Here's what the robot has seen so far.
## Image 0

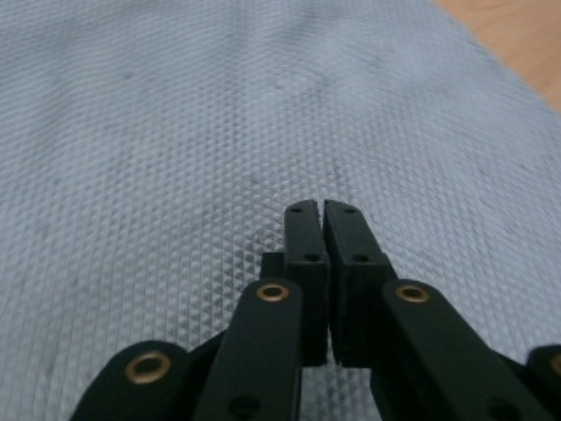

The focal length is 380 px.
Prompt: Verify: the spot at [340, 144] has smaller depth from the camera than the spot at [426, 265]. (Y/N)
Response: N

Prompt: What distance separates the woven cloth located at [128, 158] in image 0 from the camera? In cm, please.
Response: 15.3 cm

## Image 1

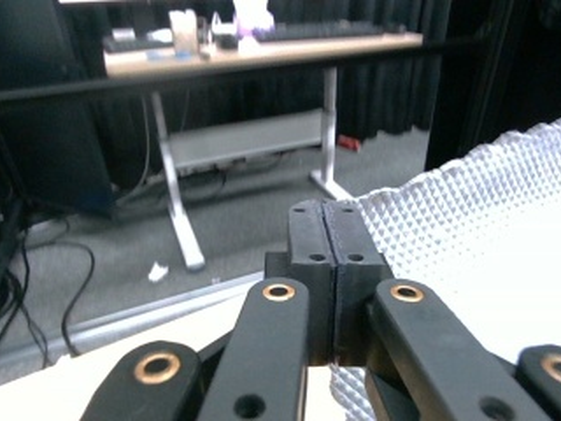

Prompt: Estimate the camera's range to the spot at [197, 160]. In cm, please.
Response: 160.3 cm

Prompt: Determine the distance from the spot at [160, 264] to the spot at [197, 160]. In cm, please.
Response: 45.4 cm

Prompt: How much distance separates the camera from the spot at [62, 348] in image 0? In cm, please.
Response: 12.1 cm

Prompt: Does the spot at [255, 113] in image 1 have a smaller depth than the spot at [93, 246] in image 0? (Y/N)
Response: N

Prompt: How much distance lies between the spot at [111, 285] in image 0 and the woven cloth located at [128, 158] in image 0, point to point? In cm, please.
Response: 5.2 cm

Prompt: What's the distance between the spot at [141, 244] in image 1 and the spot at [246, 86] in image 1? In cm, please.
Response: 92.8 cm

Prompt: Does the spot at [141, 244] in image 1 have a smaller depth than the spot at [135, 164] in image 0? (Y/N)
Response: N

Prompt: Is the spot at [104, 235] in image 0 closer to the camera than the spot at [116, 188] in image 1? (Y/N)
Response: Y

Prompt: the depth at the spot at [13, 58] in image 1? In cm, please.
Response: 127.5 cm

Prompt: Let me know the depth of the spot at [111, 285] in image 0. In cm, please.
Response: 13.2 cm

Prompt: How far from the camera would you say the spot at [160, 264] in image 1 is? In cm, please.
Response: 145.0 cm

